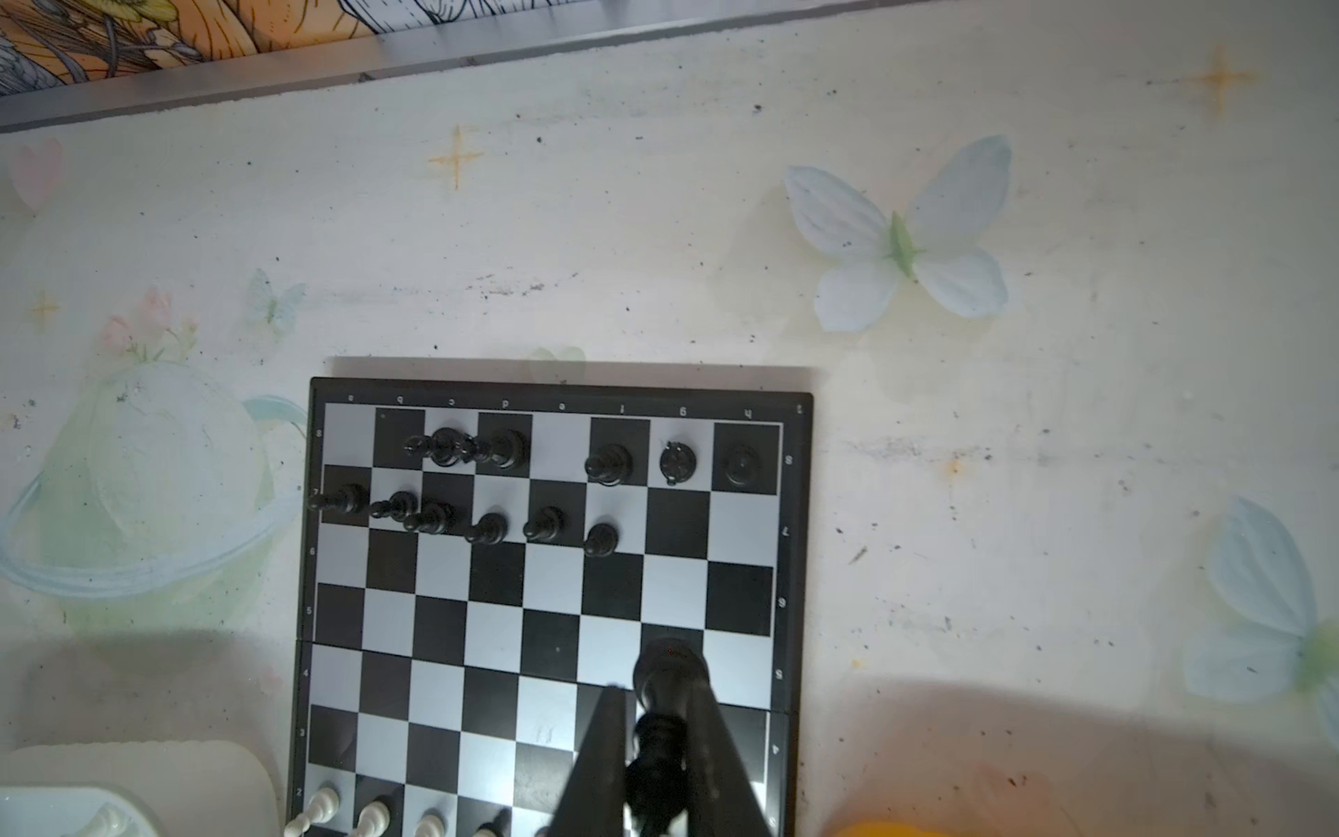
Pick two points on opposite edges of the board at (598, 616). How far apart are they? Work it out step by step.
Physical span ≈ 28.0 cm
Opposite edges: (299, 606), (802, 623)
Span in the image = √((802 - 299)² + (623 - 606)²) = 503 px
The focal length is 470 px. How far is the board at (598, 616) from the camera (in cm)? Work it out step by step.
Depth = focal length · physical span / span in the image = 470 · 28.0 / 503 = 26.2 cm
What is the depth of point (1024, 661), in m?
0.221
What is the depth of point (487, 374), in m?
0.272
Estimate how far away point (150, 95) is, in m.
0.336
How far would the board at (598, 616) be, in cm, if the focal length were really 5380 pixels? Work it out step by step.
Depth = focal length · physical span / span in the image = 5380 · 28.0 / 503 = 299.5 cm
